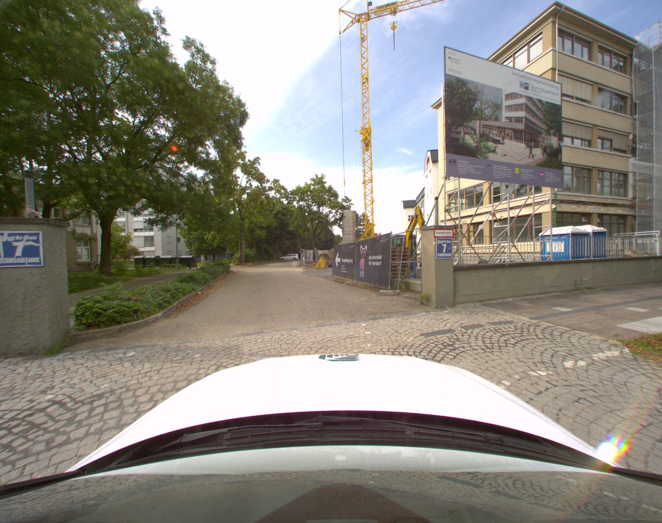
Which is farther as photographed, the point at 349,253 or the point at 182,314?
the point at 349,253

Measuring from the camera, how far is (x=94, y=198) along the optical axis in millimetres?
8449

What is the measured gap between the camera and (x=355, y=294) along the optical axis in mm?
8688

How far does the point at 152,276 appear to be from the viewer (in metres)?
15.7

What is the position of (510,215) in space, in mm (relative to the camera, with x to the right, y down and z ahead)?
(17313, -4329, 24472)

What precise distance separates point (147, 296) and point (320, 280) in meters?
9.18

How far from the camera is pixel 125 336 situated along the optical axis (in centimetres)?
444

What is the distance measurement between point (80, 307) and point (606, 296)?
41.0 feet

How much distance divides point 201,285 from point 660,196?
39446 mm

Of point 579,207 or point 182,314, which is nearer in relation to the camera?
point 182,314

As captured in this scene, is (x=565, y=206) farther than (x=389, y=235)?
Yes

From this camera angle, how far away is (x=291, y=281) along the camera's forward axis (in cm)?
1423

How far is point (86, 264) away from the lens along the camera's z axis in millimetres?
24946

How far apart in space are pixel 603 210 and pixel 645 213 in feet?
15.8

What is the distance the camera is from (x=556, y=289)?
759 centimetres

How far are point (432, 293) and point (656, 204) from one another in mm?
33388

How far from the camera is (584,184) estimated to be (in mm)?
22690

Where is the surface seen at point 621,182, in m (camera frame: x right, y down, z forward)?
(29.46, -7.89, 25.54)

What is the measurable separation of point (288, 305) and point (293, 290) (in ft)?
10.1

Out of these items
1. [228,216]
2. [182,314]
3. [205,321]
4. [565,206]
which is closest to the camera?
[205,321]

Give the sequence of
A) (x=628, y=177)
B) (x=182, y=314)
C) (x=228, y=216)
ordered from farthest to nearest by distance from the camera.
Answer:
(x=628, y=177) > (x=228, y=216) > (x=182, y=314)

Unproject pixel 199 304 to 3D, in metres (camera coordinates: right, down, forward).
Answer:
(-4.05, 1.31, 7.38)

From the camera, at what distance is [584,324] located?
480cm
